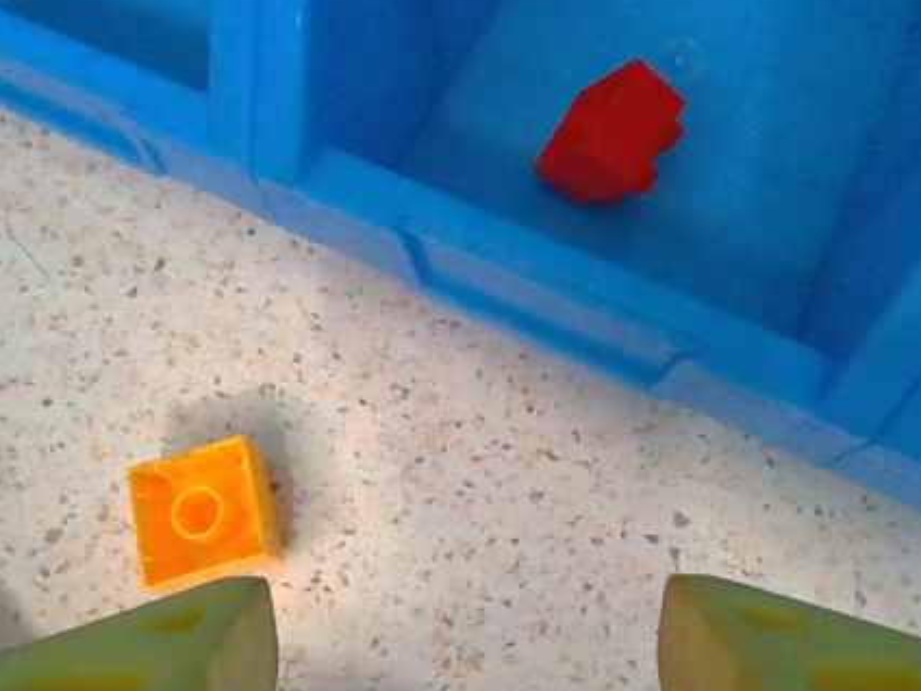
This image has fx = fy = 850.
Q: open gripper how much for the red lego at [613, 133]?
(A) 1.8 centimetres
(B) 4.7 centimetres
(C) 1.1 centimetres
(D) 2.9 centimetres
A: (D)
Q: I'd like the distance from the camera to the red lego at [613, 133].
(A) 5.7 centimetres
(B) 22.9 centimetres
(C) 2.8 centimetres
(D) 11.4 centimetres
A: (B)
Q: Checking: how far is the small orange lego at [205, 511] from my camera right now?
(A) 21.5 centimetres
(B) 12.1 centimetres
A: (A)
